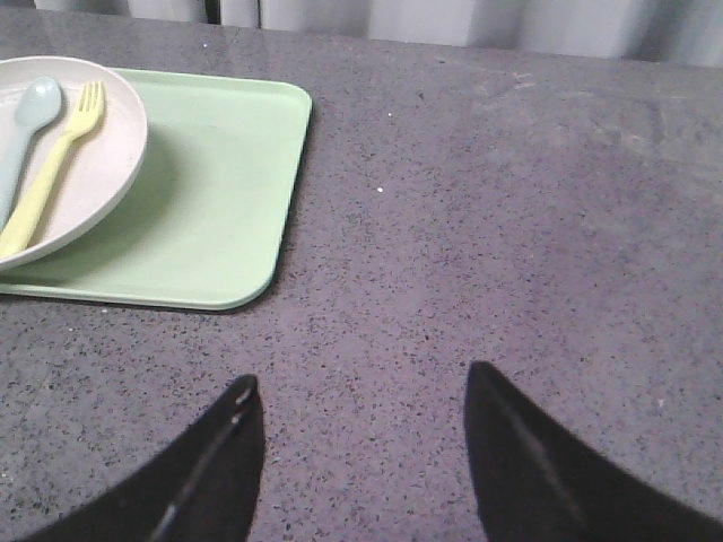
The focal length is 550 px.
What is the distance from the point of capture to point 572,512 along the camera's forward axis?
6.4 cm

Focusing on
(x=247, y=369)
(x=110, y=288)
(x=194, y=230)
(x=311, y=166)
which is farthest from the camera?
(x=311, y=166)

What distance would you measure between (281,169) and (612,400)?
0.925 ft

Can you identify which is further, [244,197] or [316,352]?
[244,197]

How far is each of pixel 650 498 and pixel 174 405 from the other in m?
0.273

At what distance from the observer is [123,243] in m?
0.379

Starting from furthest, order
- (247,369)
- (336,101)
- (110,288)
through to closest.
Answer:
(336,101), (110,288), (247,369)

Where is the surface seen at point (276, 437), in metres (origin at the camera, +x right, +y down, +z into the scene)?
(-0.043, 0.094, 0.291)

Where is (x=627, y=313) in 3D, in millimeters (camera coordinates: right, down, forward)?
(173, 36, 360)

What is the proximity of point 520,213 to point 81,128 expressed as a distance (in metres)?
0.356

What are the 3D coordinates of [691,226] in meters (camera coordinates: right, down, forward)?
(0.250, -0.024, 0.420)

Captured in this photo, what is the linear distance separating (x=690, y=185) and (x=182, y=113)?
1.408 feet

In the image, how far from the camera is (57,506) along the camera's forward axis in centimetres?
26.3

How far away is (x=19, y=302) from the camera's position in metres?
0.343

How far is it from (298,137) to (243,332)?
0.200 metres

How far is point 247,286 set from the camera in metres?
0.354

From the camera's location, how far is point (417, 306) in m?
0.355

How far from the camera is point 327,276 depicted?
14.51 inches

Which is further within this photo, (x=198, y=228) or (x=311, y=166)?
(x=311, y=166)

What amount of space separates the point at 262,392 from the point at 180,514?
38mm

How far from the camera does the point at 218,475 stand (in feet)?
0.263

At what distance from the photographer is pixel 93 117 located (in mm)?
459
